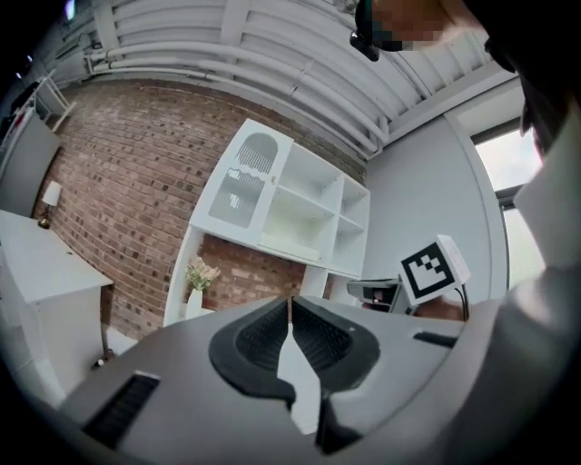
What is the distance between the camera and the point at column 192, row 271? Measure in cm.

Around 56.4 cm

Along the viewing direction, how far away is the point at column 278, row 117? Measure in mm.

Around 1140 mm

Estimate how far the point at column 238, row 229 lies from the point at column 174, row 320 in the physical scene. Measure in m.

Around 0.561 m

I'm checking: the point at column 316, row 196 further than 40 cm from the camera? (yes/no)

Yes

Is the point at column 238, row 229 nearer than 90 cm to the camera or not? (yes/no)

Yes

